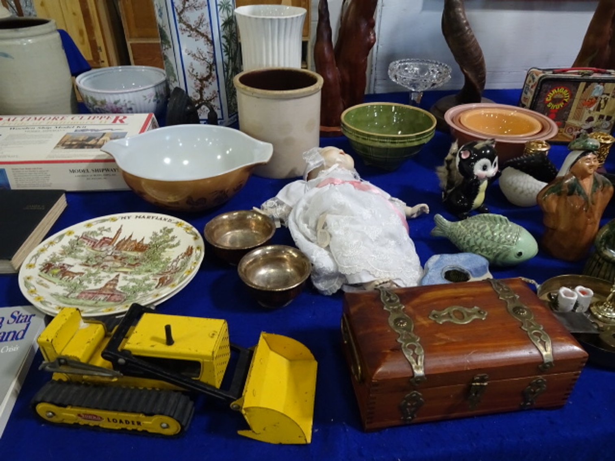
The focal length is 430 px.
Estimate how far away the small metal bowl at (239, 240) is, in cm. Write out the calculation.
Edge pixels: (215, 254), (267, 215)
True size ≈ 10.6 cm
Apparent size = √((267 − 215)² + (254 − 215)²) = 65 px
Distance from the camera = focal length × true size / apparent size = 430 × 10.6 / 65 = 70.1 cm
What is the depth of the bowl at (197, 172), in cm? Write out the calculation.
Edge pixels: (105, 153), (272, 144)
True size ≈ 32.5 cm
Apparent size = √((272 − 105)² + (153 − 144)²) = 167 px
Distance from the camera = focal length × true size / apparent size = 430 × 32.5 / 167 = 83.7 cm
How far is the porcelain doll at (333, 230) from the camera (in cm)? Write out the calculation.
Edge pixels: (259, 210), (428, 210)
True size ≈ 29.7 cm
Apparent size = 428 − 259 = 169 px
Distance from the camera = focal length × true size / apparent size = 430 × 29.7 / 169 = 75.6 cm
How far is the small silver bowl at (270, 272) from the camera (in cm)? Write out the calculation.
Edge pixels: (237, 271), (311, 271)
True size ≈ 10.5 cm
Apparent size = 311 − 237 = 74 px
Distance from the camera = focal length × true size / apparent size = 430 × 10.5 / 74 = 61.0 cm
